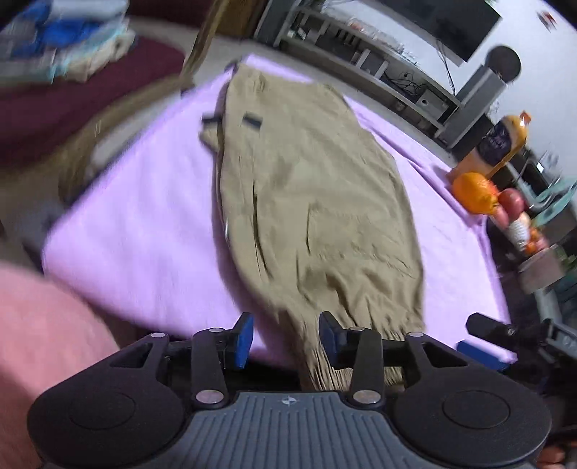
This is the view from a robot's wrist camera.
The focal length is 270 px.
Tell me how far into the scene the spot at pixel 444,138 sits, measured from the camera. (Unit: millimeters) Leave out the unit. 2061
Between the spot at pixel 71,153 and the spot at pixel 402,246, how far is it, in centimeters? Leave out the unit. 39.1
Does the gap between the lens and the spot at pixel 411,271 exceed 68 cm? nope
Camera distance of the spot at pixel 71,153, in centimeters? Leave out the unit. 19.7
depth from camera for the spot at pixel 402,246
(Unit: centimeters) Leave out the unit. 29.9
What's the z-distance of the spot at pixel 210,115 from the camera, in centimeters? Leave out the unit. 31.2
